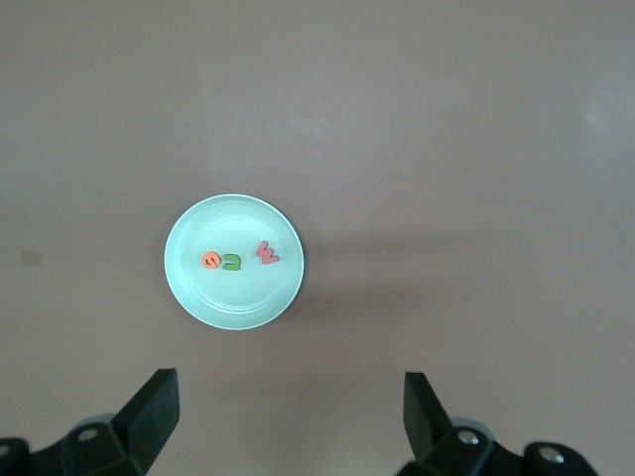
Question: Determine the physical width of the blue plate near x=234, y=258. Roughly is fine.
Answer: The real width of the blue plate near x=234, y=258 is roughly 0.20 metres.

Question: the depth at the blue plate near x=234, y=258? Roughly is fine.
Answer: The blue plate near x=234, y=258 appears at a camera distance of 0.56 metres.

